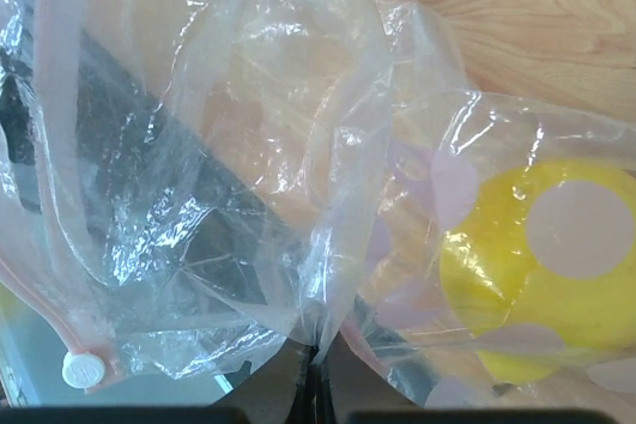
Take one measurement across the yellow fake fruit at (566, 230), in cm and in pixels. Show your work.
True size ~ 6.4 cm
Edges: (553, 331), (577, 159)
Size in pixels = sqrt((577 - 553)**2 + (331 - 159)**2) = 174 px
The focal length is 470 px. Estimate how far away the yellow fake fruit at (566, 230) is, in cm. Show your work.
Depth = focal length * true size / size in pixels = 470 * 6.4 / 174 = 17.3 cm
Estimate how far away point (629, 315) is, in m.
0.154
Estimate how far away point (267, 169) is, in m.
0.239
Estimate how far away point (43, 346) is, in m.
0.632
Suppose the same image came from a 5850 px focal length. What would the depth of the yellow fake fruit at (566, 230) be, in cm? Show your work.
Depth = focal length * true size / size in pixels = 5850 * 6.4 / 174 = 215.2 cm
